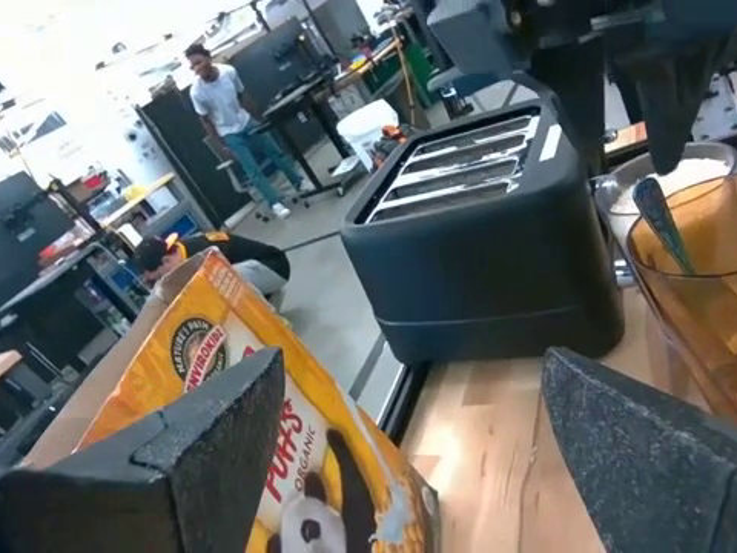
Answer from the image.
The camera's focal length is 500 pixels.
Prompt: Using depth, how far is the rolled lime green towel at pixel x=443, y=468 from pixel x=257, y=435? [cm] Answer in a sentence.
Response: I don't see the rolled lime green towel anywhere in the frame.

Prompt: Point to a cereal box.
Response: x=321, y=480

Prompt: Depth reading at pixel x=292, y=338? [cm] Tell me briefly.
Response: 32.3 centimetres.

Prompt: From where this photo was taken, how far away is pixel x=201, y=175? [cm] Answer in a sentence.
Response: It's 507.0 centimetres away.

